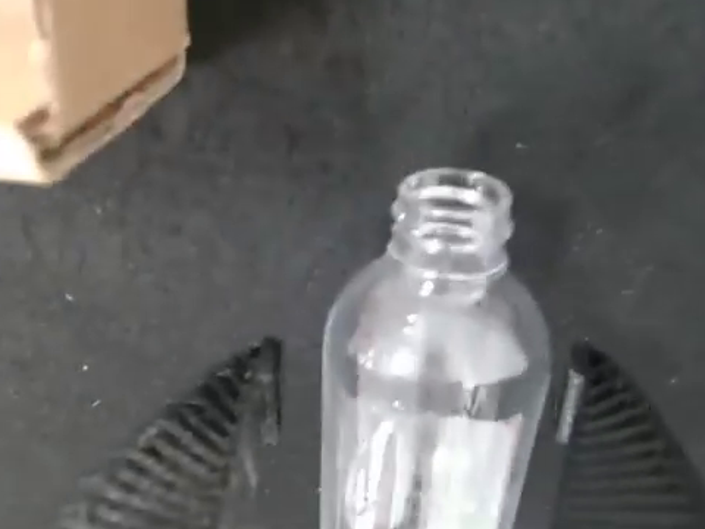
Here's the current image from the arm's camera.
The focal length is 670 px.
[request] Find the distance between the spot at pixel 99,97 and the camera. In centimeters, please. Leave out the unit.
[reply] 8.8
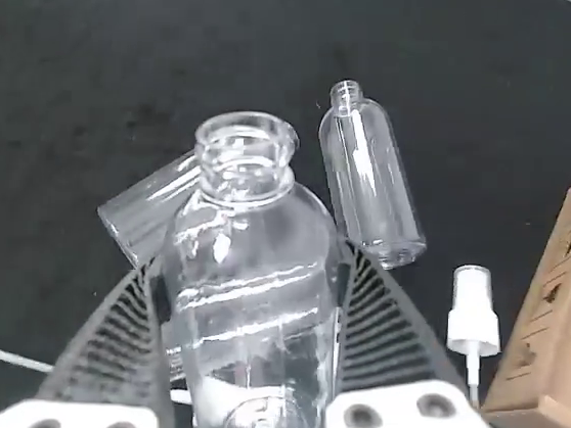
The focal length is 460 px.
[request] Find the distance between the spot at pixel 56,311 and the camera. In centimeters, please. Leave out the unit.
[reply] 23.7
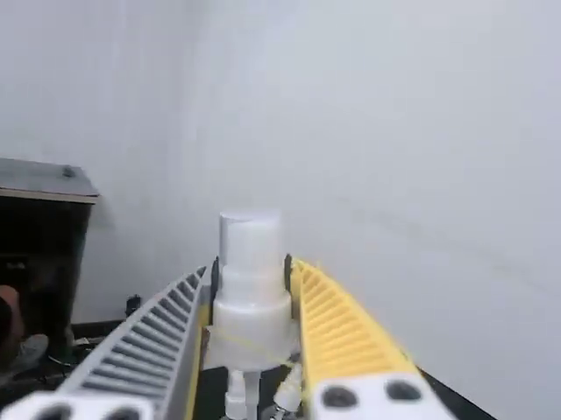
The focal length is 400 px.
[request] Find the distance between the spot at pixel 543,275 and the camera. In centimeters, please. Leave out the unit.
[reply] 36.9
